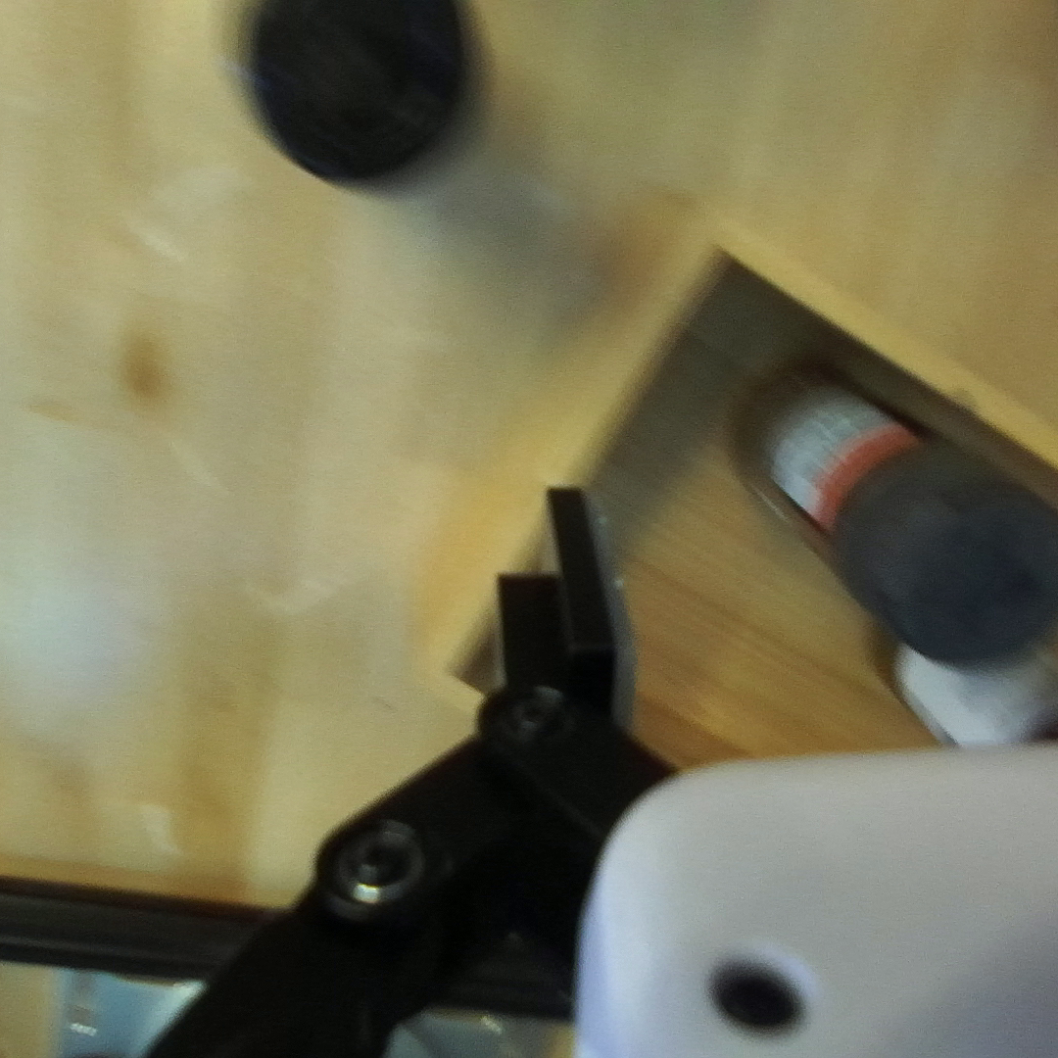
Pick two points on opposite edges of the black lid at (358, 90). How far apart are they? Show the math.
Real size ≈ 3.9 cm
Endpoints: (252, 90), (467, 90)
Apparent size = 467 - 252 = 215 px
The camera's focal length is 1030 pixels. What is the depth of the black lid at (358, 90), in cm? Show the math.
Depth = focal length · real size / apparent size = 1030 · 3.9 / 215 = 18.7 cm
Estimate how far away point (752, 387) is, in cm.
31.8
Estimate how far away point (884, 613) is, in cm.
23.2
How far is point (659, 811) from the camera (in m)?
0.090
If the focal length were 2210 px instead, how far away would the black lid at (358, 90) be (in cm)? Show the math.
Depth = focal length · real size / apparent size = 2210 · 3.9 / 215 = 40.1 cm
